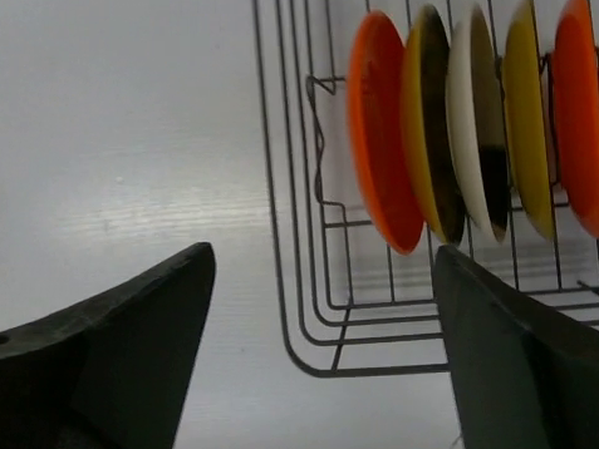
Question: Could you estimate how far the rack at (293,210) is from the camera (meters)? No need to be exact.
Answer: Estimated at 0.39 meters.

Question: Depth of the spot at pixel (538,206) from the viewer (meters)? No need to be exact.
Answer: About 0.26 meters from the camera.

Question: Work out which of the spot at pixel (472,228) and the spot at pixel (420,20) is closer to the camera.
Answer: The spot at pixel (420,20), it seems.

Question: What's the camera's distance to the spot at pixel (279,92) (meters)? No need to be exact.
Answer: I'd say 0.39 meters.

